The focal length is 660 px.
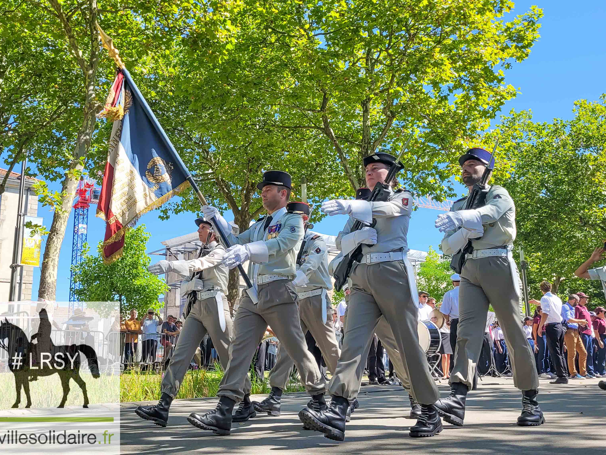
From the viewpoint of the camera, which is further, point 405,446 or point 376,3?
point 376,3

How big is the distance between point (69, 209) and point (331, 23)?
26.8ft

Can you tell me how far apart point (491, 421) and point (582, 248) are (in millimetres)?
29255

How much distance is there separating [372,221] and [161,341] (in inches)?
627

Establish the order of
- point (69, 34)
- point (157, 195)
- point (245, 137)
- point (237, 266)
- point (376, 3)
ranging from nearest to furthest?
point (237, 266) → point (157, 195) → point (69, 34) → point (376, 3) → point (245, 137)

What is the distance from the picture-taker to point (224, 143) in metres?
19.3

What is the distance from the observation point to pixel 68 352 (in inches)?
348

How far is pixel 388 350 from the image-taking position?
638 cm

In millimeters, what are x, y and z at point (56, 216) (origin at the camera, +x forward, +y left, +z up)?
(12408, 4656, 210)

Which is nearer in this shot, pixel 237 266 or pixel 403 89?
pixel 237 266

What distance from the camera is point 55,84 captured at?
17061 millimetres

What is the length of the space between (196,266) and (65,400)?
3.21m

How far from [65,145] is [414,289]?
51.7ft

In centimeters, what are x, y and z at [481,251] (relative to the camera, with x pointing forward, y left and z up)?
(596, -162, -21)

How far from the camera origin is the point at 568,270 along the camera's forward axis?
33.2 metres

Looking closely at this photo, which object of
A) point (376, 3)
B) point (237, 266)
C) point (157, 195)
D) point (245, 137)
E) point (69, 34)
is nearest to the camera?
point (237, 266)

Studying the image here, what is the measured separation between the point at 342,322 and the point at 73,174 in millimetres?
7044

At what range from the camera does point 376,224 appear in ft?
18.3

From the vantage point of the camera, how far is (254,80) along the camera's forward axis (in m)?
17.6

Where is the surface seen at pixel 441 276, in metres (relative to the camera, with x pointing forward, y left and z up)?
(67.78, -14.38, -5.07)

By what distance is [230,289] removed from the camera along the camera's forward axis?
70.9 ft

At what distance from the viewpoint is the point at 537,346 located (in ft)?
52.4

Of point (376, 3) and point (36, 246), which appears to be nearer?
point (376, 3)
